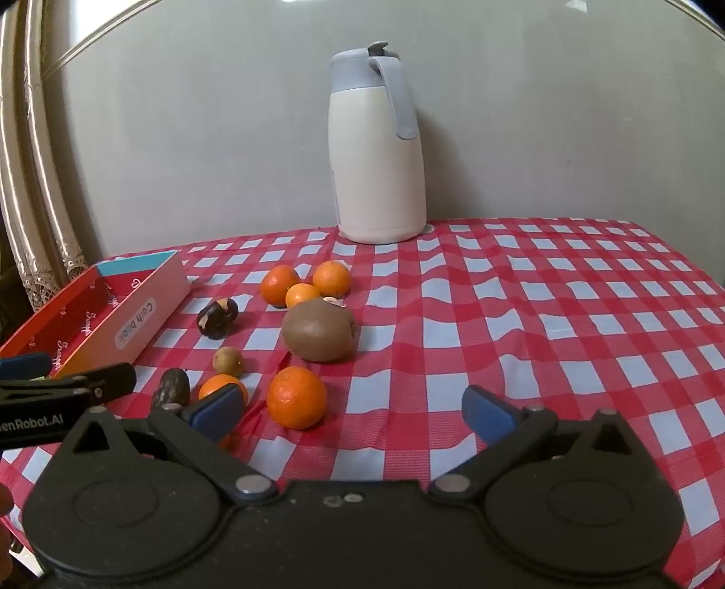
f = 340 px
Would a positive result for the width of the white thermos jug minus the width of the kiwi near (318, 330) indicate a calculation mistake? no
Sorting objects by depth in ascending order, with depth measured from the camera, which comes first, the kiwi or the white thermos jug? the kiwi
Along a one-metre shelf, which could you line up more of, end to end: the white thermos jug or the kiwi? the kiwi
